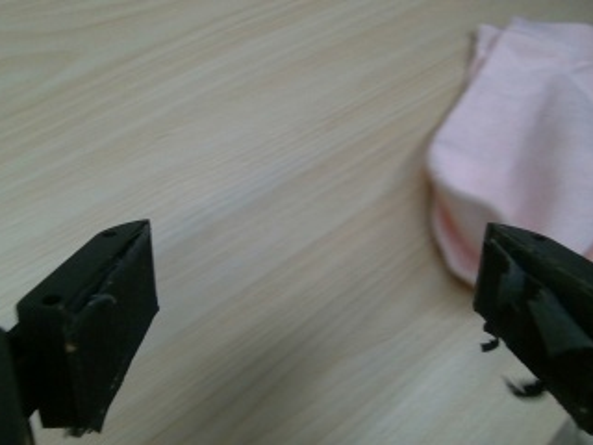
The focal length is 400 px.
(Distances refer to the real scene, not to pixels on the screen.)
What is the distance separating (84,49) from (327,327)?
0.527 ft

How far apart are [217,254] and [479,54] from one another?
18.7 cm

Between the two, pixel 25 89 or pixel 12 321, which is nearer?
pixel 12 321

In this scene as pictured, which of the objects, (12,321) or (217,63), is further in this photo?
(217,63)

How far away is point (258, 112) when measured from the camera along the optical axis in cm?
18.0

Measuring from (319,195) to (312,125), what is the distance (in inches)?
1.44

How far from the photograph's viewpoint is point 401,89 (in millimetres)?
204

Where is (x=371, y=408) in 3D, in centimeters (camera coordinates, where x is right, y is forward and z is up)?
(2.5, 13.4, -6.2)

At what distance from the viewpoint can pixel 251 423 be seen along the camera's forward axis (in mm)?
125

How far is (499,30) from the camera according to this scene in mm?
242

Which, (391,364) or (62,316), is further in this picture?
(391,364)

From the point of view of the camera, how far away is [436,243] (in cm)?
16.9

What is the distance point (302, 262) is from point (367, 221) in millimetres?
34

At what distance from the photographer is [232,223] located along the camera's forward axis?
0.154 m

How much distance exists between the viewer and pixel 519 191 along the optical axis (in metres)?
0.174

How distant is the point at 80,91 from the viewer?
0.544 ft

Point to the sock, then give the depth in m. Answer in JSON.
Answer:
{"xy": [542, 139], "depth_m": 0.186}

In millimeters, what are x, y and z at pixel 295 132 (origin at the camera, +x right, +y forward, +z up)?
(-1, 179, 40)
